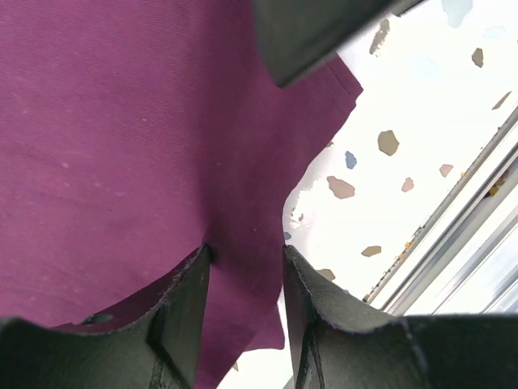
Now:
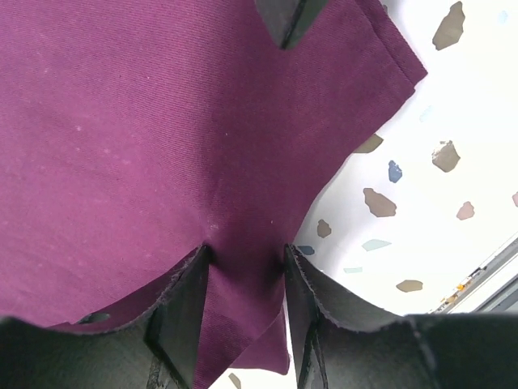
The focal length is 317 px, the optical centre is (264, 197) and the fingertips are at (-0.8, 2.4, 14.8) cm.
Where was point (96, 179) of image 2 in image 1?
[89, 210]
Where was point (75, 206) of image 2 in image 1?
[69, 236]
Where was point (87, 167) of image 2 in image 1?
[78, 200]
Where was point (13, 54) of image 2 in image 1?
out of view
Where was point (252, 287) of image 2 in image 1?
[251, 281]
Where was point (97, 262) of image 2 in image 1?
[94, 286]
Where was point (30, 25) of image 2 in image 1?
[4, 68]
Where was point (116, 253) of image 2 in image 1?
[113, 274]
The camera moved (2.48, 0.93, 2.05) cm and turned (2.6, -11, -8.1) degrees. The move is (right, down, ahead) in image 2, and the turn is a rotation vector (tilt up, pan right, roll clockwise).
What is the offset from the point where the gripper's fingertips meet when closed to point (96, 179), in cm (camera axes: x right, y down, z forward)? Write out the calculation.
Match in image 1: (89, 210)
Lens distortion: small
Without the rotation = (89, 210) rotated by (-2.6, 11, 8.1) degrees = (160, 204)
Parallax in x = 160 - 96 = 64 px
Pixels from centre = 160 - 264 = -104 px
Depth = (focal length * move right - pixels from centre * move ahead) / parallax = (317 * 2.48 - (-104) * 2.05) / 64 = (786.16 - (-213.2)) / 64 = 999.36 / 64 = 15.6 cm
Right of the camera = (x - centre x) * depth / focal length = (96 - 264) * 15.6 / 317 = -8.3 cm
Down from the camera = (y - centre y) * depth / focal length = (179 - 197) * 15.6 / 317 = -0.9 cm
Offset = (right, down, depth) - fingertips = (-8.3, -0.9, 15.6) - (-0.8, 2.4, 14.8) = (-7.5, -3.3, 0.8) cm
Between the fingers? no
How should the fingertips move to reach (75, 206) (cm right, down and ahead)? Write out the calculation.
Match in image 1: (69, 236)
Lens distortion: small
Without the rotation = (69, 236) rotated by (-2.6, 11, 8.1) degrees = (140, 225)
Parallax in x = 140 - 75 = 65 px
Pixels from centre = 140 - 264 = -124 px
Depth = (focal length * move right - pixels from centre * move ahead) / parallax = (317 * 2.48 - (-124) * 2.05) / 65 = (786.16 - (-254.2)) / 65 = 1040.36 / 65 = 16.0 cm
Right of the camera = (x - centre x) * depth / focal length = (75 - 264) * 16.0 / 317 = -9.5 cm
Down from the camera = (y - centre y) * depth / focal length = (206 - 197) * 16.0 / 317 = 0.5 cm
Offset = (right, down, depth) - fingertips = (-9.5, 0.5, 16.0) - (-0.8, 2.4, 14.8) = (-8.7, -1.9, 1.2) cm
Between the fingers? no
